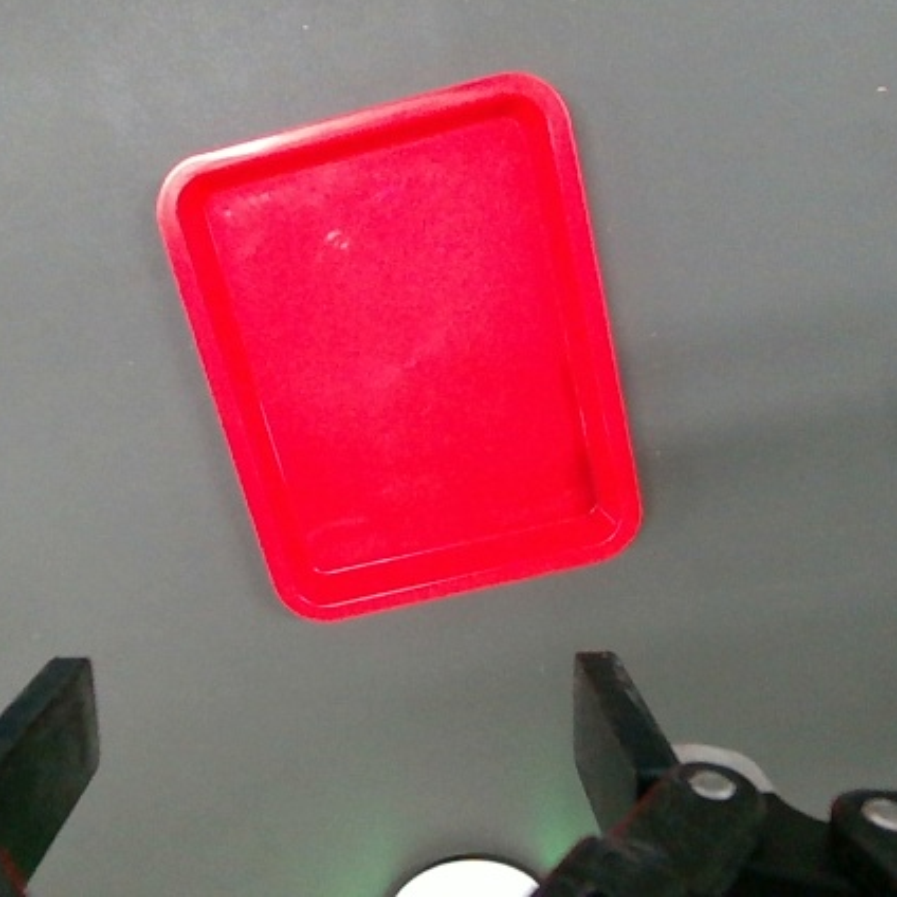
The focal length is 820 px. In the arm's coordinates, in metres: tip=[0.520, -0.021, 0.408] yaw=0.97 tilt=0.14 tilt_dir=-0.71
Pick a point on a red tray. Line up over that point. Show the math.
Red tray: at (405, 348)
Where the gripper would land: (383, 353)
Gap right in the image: about 0.014 m
Gap up in the image: about 0.004 m
Image right, in the arm's axes = (cos(yaw), sin(yaw)) = (cos(0.97), sin(0.97)) = (0.565, 0.825)
Image up, in the arm's axes = (-sin(yaw), cos(yaw)) = (-0.825, 0.565)
Move = gap right * image right + gap up * image up = 0.014 * (0.565, 0.825) + 0.004 * (-0.825, 0.565) = (0.005, 0.014) m
New position = tip + move = (0.520, -0.021) + (0.005, 0.014) = (0.525, -0.007) m
Distance to move = sqrt(0.005^2 + 0.014^2) = 0.015 m
Lined up before the move (within 0.02 m)? 0.015 < 0.02, so yes
